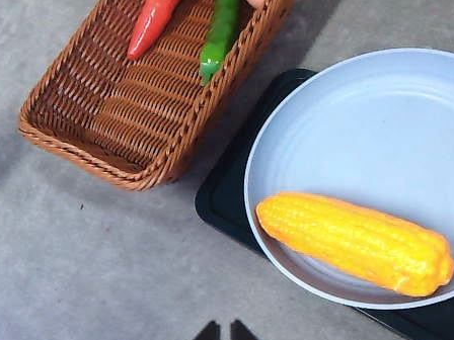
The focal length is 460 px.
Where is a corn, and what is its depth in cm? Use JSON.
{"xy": [384, 250], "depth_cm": 27.8}
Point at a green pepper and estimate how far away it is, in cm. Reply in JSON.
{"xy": [222, 33], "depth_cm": 42.1}
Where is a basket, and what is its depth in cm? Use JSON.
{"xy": [128, 119], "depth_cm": 46.0}
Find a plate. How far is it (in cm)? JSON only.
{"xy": [419, 135], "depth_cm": 34.4}
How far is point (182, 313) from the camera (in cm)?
36.6
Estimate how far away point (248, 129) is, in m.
0.410
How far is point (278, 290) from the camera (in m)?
0.345
